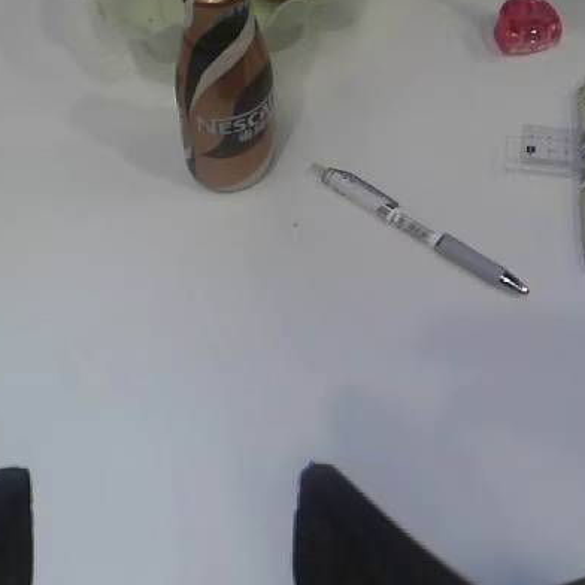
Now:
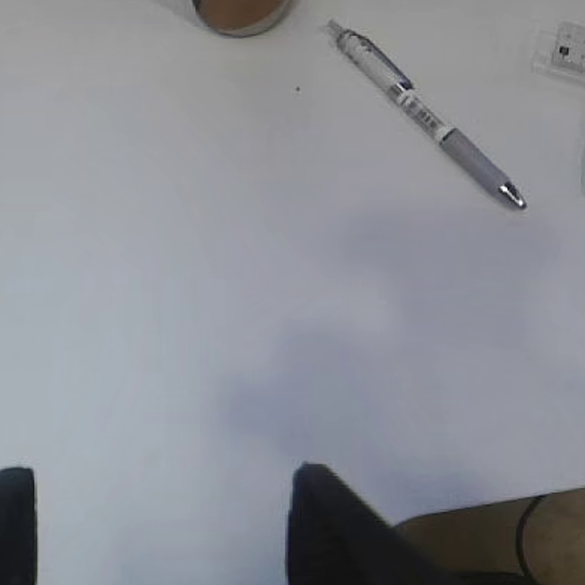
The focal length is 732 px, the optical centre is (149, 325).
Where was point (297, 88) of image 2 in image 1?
[294, 224]
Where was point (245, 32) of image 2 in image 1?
[239, 186]
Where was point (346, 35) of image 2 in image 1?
[329, 172]
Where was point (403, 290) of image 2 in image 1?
[430, 387]
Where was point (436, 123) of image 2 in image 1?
[427, 232]
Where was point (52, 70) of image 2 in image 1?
[76, 248]
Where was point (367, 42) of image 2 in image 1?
[349, 175]
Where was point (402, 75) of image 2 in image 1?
[386, 197]
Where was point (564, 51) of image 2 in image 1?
[531, 149]
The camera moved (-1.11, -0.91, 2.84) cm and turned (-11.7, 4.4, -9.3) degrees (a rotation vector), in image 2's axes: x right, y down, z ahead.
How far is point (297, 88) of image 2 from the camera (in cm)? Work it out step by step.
In image 1: (294, 224)
Lens distortion: small
With the camera's turn undone = (294, 224) rotated by (11.7, -4.4, 9.3) degrees = (269, 90)
Disparity in x = 269 − 297 = -28 px
Pixels from centre = 269 − 149 = 120 px
Depth = (focal length × move right − pixels from centre × move ahead) ÷ disparity = (732 × (-1.11) − 120 × 2.84) ÷ (-28) = (-812.52 − 340.8) ÷ (-28) = -1153.32 ÷ (-28) = 41.2 cm
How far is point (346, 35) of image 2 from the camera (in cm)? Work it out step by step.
In image 1: (329, 172)
Lens distortion: small
With the camera's turn undone = (329, 172) rotated by (11.7, -4.4, 9.3) degrees = (315, 41)
Disparity in x = 315 − 346 = -31 px
Pixels from centre = 315 − 149 = 166 px
Depth = (focal length × move right − pixels from centre × move ahead) ÷ disparity = (732 × (-1.11) − 166 × 2.84) ÷ (-31) = (-812.52 − 471.44) ÷ (-31) = -1283.96 ÷ (-31) = 41.4 cm
